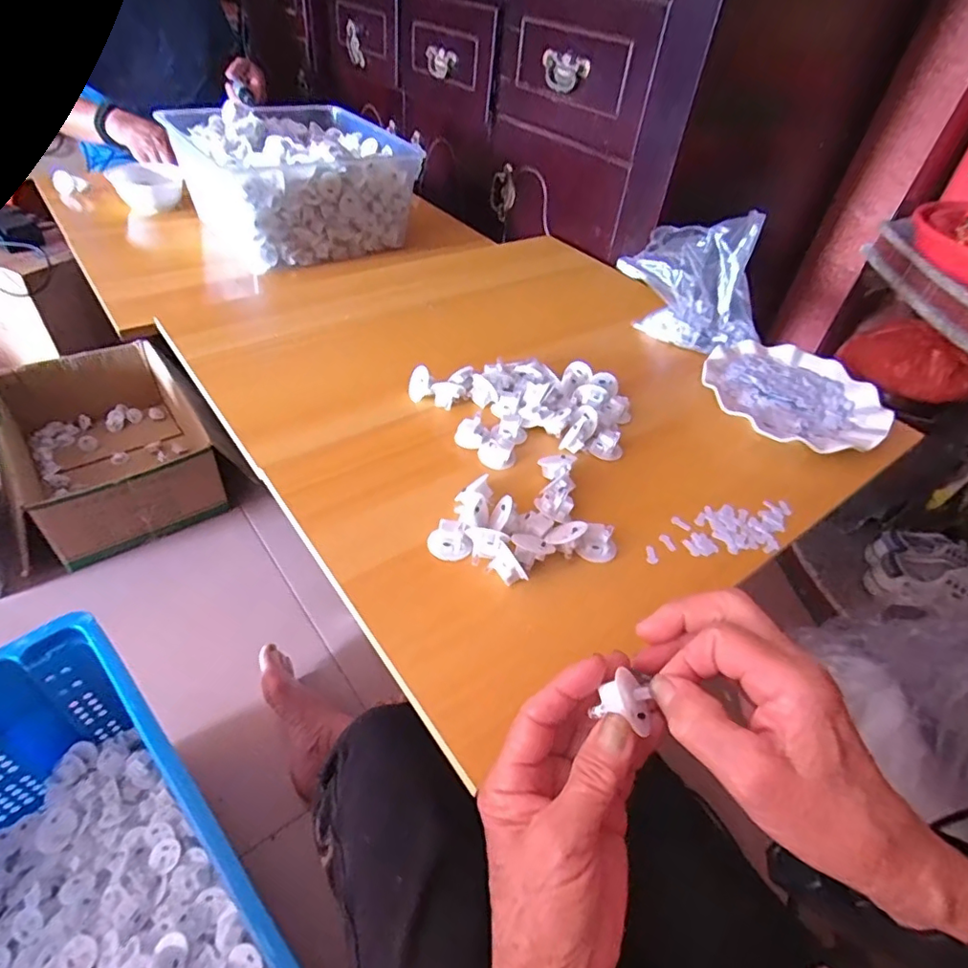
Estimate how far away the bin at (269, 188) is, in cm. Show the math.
Opposite edges: (184, 186), (424, 156)
Real size ≈ 38.2 cm
Size in pixels = √((424 − 184)² + (186 − 156)²) = 242 px
Focal length ≈ 560 px
Distance from the camera = focal length × real size ÷ size in pixels = 560 × 38.2 ÷ 242 = 88.4 cm
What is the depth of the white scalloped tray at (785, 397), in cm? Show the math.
Opposite edges: (704, 364), (891, 428)
Real size ≈ 20.8 cm
Size in pixels = √((891 − 704)² + (428 − 364)²) = 198 px
Distance from the camera = focal length × real size ÷ size in pixels = 560 × 20.8 ÷ 198 = 58.8 cm
